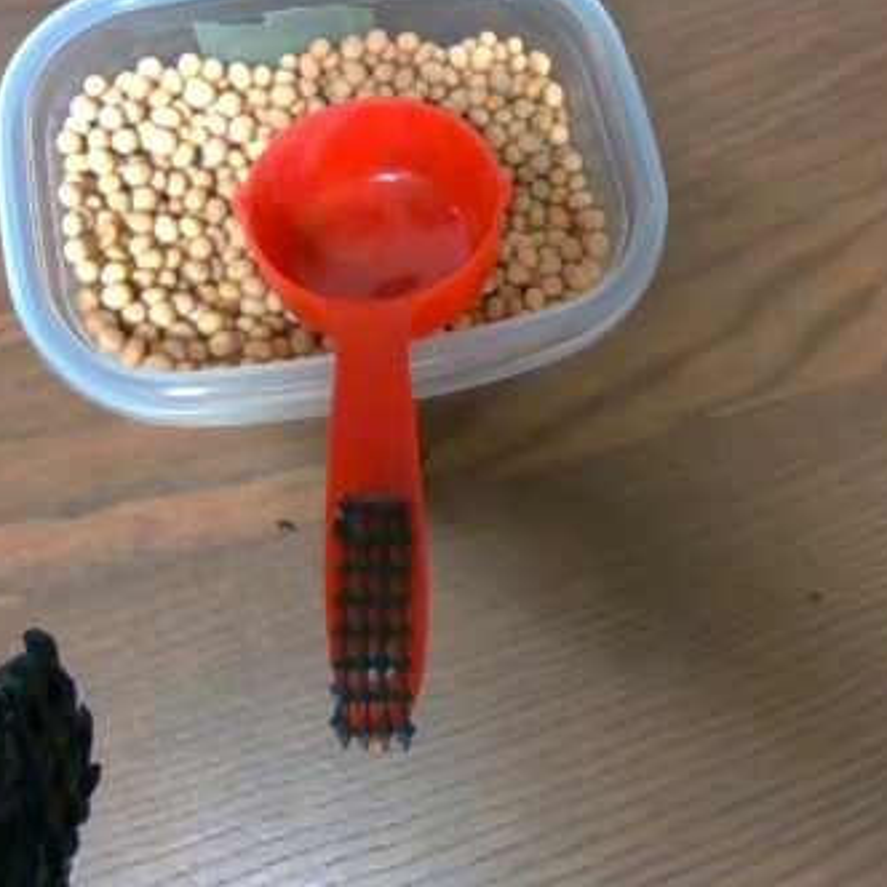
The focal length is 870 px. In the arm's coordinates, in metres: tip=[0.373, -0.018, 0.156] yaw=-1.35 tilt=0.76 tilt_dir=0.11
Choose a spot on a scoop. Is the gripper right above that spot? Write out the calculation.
Scoop: at (375, 193)
Where the gripper would land: (431, 702)
Gap right in the image ≈ -0.022 m
Gap up in the image ≈ 0.132 m
Image right, in the arm's axes = (cos(yaw), sin(yaw)) = (cos(-1.35), sin(-1.35)) = (0.219, -0.976)
Image up, in the arm's axes = (-sin(yaw), cos(yaw)) = (0.976, 0.219)
Move = gap right × image right + gap up × image up = -0.022 × (0.219, -0.976) + 0.132 × (0.976, 0.219) = (0.124, 0.050) m
New position = tip + move = (0.373, -0.018) + (0.124, 0.050) = (0.497, 0.032) m
Length of the move = √(0.124² + 0.050²) = 0.134 m
Lined up (within 0.02 m)? 0.134 ≥ 0.02, so no
